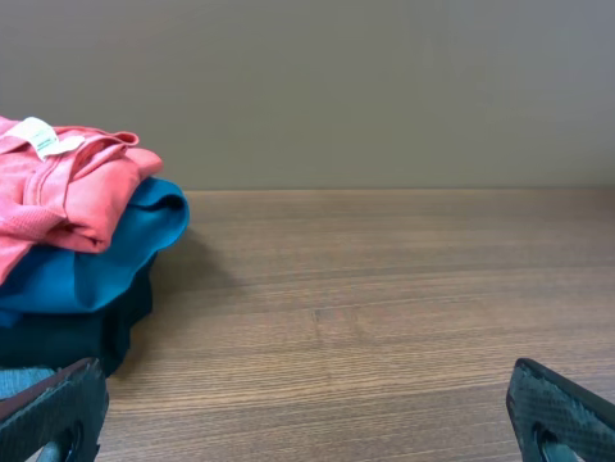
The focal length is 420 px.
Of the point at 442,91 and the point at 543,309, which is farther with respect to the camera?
the point at 442,91

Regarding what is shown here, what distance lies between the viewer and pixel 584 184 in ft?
2.346

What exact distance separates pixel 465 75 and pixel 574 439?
598mm

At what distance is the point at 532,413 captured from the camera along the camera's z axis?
0.085m

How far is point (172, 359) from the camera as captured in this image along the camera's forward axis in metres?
0.326

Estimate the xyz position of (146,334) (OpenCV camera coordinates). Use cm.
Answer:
(-13.5, 8.7, 34.9)

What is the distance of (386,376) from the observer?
1.058ft

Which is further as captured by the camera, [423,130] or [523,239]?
[423,130]

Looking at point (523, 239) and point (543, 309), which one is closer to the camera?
point (543, 309)

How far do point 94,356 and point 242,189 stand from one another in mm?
381

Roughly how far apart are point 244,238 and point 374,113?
0.263 metres

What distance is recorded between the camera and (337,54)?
543 millimetres

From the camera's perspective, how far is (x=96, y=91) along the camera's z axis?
52.6 cm

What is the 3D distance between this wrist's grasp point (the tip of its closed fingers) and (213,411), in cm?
22.2

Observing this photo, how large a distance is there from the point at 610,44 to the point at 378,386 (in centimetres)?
61.1

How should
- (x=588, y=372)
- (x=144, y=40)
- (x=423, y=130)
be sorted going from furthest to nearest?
(x=423, y=130), (x=144, y=40), (x=588, y=372)

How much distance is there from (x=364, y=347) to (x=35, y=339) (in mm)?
239

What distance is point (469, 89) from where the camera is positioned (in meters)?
0.595

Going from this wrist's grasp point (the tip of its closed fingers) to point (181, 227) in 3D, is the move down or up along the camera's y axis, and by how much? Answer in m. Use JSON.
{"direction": "up", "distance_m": 0.037}

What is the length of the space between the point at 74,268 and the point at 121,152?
12.3 centimetres

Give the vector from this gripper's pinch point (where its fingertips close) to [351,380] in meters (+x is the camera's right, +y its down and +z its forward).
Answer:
(0.034, 0.080, 0.223)

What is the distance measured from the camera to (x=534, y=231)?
55.6cm

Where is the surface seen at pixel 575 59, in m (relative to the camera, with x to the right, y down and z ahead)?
(0.390, -0.248, 0.596)

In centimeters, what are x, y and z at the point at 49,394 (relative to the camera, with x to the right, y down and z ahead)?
(-4.7, 3.0, 7.6)

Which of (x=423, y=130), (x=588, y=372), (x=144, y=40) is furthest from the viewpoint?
(x=423, y=130)

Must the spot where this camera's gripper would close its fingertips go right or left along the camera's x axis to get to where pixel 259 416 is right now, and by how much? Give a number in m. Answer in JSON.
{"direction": "left", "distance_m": 0.033}

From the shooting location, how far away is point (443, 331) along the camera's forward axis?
1.222ft
